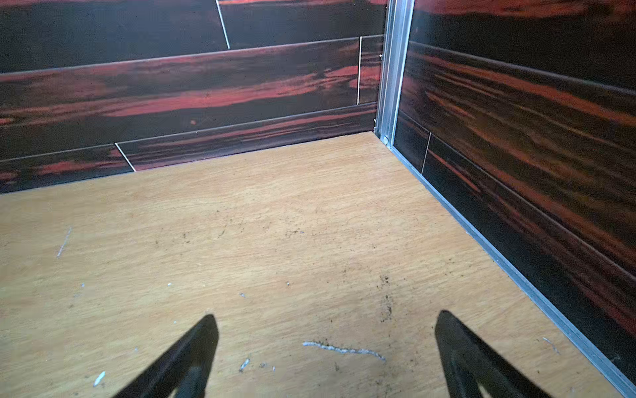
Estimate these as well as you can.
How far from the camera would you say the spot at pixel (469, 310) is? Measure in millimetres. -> 189
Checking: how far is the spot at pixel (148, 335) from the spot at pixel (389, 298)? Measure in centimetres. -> 21
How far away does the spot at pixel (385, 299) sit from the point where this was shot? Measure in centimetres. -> 20
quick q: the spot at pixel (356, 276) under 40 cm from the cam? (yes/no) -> Yes.
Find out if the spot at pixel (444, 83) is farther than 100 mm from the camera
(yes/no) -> Yes.
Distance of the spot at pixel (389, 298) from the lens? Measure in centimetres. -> 20
